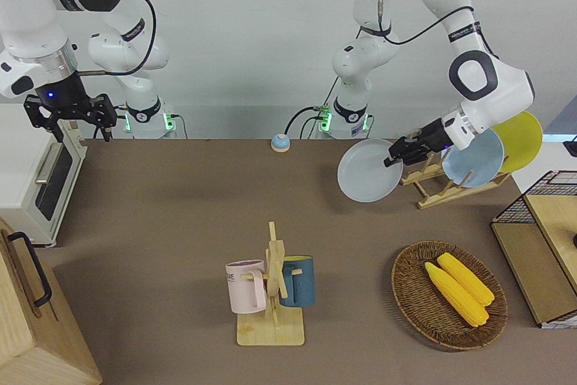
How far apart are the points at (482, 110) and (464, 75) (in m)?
0.09
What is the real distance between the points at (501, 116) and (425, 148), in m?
0.18
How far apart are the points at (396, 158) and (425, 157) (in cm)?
8.5
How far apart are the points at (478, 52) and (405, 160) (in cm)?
29.1
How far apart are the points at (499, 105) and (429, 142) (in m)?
0.16
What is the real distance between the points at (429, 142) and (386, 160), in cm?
12.5
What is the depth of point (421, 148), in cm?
93.2
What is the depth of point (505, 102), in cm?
77.8
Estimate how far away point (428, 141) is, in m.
0.89
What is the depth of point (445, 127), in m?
0.82
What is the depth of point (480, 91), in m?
0.79
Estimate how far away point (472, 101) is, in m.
0.82
